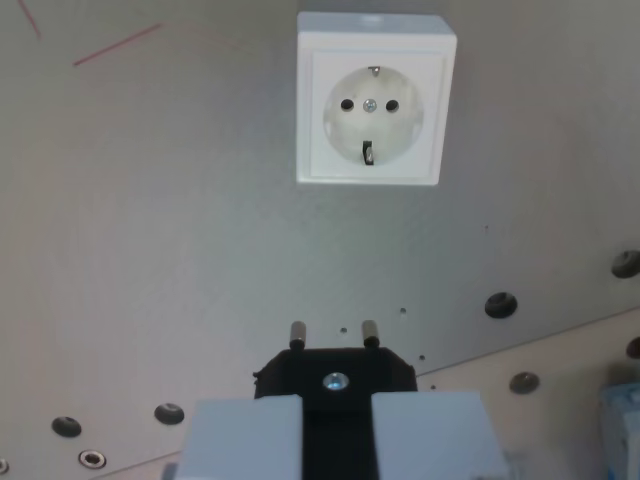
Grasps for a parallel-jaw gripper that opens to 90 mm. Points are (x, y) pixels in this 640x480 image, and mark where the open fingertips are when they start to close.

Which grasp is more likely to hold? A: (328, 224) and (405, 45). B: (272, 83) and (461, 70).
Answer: B

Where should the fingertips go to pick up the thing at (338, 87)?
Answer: [[271, 95], [460, 99]]

